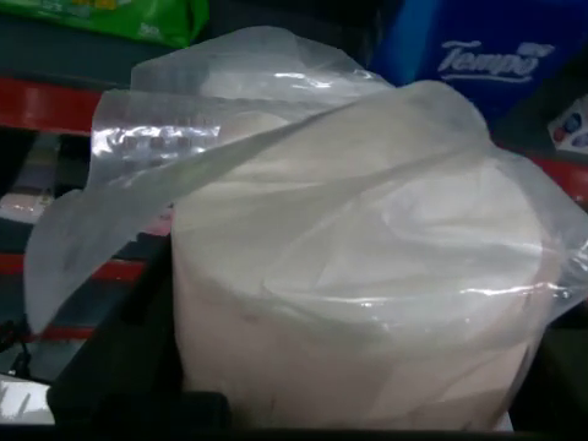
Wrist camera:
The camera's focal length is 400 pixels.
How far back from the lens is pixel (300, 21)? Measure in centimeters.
44.4 cm.

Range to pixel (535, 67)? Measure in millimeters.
359 mm.

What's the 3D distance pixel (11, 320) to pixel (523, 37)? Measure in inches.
44.0 in.

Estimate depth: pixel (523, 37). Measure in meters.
0.331 m.

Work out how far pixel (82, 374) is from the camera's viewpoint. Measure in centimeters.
7.2 cm.

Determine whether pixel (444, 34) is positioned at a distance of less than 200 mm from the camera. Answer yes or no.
No.

